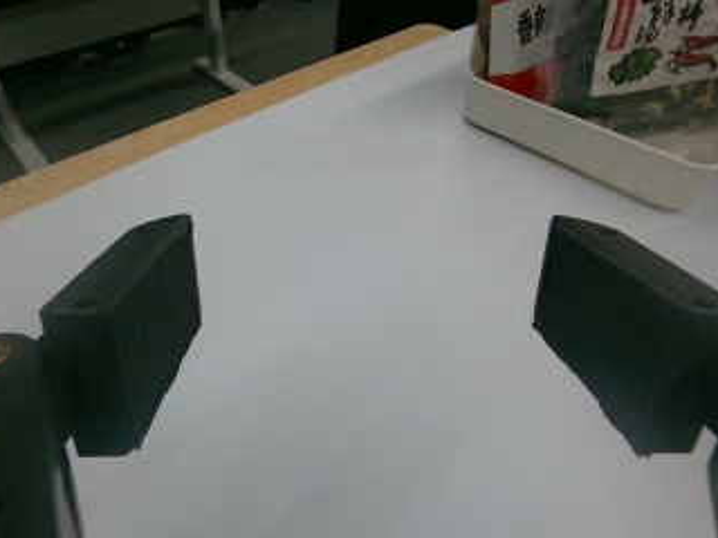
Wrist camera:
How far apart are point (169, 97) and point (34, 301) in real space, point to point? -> Straight line: 66.8 inches.
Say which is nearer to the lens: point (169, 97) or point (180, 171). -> It looks like point (180, 171) is nearer.
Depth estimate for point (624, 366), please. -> Somewhere near 3.4 inches.
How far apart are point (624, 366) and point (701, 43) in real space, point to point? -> Looks like 16.0 inches.
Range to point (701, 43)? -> That's 14.8 inches.
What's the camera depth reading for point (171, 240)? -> Depth: 3.6 inches.
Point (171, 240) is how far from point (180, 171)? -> Approximately 13.5 inches.
